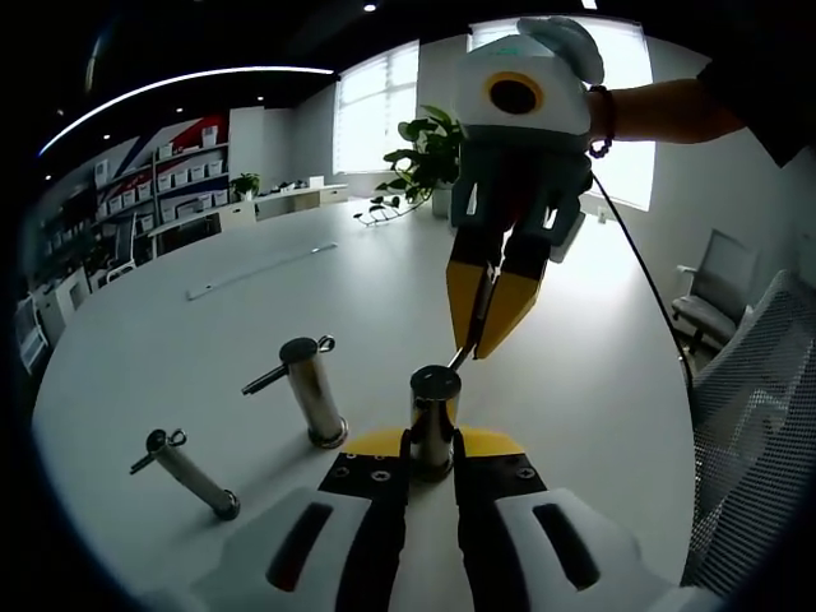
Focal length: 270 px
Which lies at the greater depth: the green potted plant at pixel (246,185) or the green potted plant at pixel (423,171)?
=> the green potted plant at pixel (246,185)
